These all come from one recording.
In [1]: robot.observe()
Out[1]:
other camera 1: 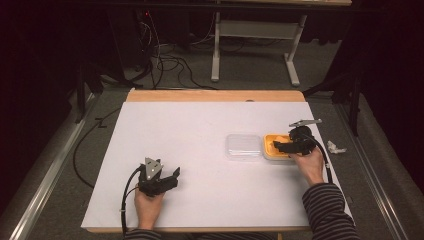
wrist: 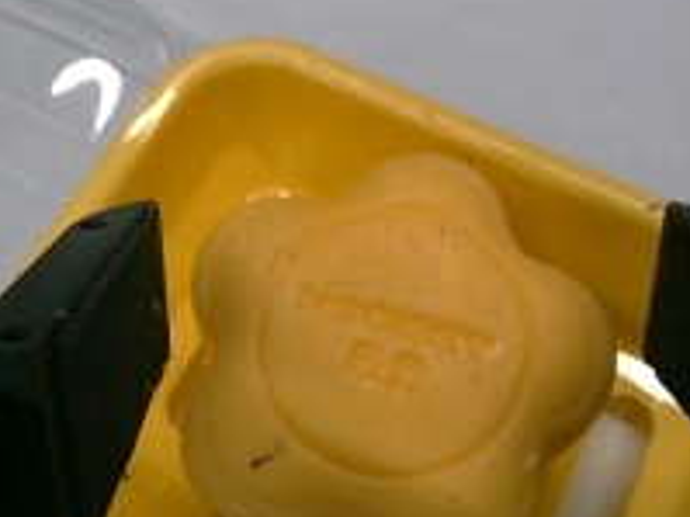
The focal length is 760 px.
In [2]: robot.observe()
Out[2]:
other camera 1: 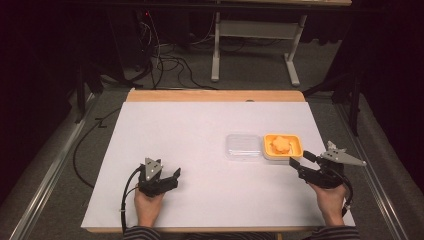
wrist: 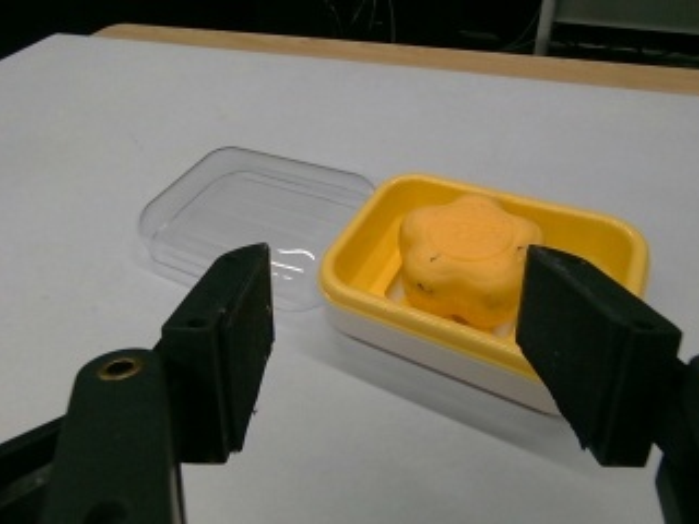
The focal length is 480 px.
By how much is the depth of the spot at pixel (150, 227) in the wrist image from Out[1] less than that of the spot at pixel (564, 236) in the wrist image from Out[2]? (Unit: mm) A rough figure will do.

134 mm

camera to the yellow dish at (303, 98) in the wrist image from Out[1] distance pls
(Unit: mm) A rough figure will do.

approx. 136 mm

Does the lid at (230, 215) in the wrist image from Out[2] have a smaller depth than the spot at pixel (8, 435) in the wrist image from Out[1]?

no

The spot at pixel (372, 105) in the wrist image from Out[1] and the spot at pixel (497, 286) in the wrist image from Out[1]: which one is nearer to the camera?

the spot at pixel (497, 286) in the wrist image from Out[1]

